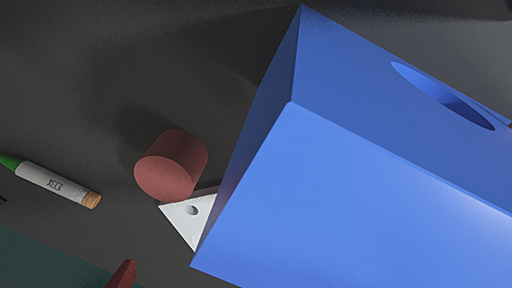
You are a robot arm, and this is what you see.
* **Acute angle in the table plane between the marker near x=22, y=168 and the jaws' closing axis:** 29°
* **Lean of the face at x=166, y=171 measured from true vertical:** 90°
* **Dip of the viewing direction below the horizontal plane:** 55°
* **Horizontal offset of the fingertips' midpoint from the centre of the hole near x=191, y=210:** 3.5 inches
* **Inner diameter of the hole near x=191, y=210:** 0.5 inches
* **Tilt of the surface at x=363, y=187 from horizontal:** 0°
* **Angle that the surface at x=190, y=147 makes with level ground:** 90°
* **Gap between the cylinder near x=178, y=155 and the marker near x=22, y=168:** 3.6 inches
